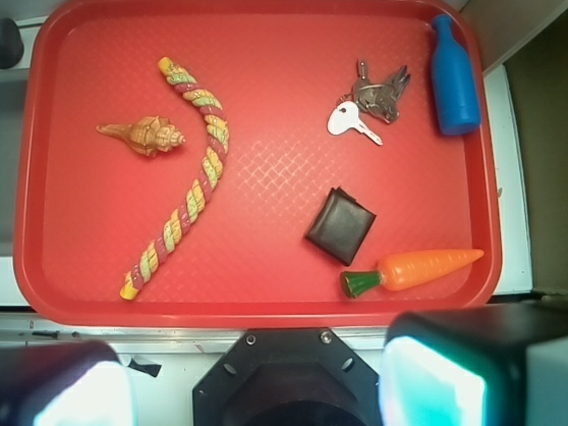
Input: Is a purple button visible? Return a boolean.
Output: False
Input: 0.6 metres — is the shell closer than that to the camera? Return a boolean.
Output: True
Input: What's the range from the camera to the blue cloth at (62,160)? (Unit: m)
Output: Blue cloth not found.
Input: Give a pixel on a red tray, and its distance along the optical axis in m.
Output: (257,308), 0.270 metres
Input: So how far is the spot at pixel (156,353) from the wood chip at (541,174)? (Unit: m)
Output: Not in view.
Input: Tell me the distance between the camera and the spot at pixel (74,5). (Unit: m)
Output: Roughly 0.286 metres.
